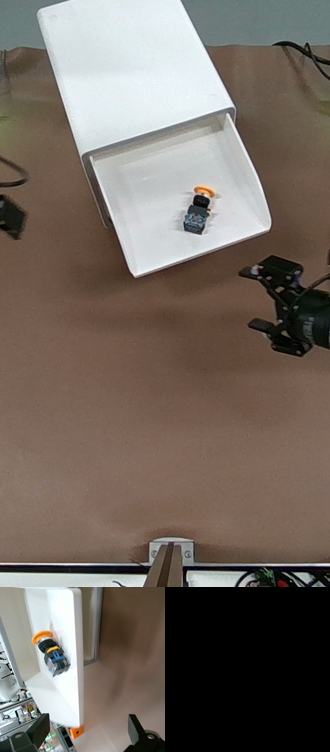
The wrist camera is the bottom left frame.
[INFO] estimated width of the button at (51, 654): 3.5cm
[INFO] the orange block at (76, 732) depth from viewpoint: 88.1cm
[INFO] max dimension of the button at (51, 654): 9.8cm
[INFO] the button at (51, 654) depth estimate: 25.7cm
